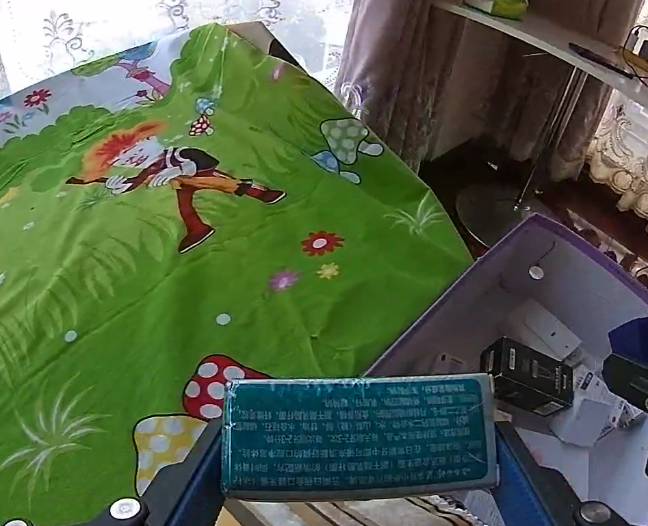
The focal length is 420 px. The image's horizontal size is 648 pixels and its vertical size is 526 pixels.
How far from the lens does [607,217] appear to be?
4.829 ft

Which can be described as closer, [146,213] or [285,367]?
[285,367]

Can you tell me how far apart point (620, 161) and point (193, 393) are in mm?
1738

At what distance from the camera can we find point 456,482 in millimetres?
88

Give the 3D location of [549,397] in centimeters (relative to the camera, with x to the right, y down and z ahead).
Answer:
(19.1, 11.1, 30.8)

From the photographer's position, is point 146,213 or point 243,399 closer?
point 243,399

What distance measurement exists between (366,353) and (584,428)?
218 millimetres

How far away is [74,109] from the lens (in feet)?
1.644

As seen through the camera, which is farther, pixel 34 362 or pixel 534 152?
pixel 534 152

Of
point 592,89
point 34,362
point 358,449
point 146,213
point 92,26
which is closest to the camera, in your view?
point 358,449

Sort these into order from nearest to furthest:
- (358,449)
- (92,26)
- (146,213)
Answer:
(358,449), (146,213), (92,26)

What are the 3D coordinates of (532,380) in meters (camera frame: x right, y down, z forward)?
(0.173, 0.095, 0.311)

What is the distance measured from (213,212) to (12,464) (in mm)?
271

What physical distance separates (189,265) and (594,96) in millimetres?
1557

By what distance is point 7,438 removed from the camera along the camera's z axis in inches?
8.34

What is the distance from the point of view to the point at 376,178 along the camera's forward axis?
1.349 feet

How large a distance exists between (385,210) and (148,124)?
1.091 ft

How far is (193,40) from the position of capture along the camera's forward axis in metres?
0.519

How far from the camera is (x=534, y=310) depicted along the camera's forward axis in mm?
430

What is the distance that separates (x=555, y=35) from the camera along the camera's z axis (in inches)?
33.32

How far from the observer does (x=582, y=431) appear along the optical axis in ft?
0.991

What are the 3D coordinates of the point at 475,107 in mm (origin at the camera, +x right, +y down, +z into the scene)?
(576, -621, 1497)

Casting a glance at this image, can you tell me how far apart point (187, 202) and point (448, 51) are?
102.5 centimetres
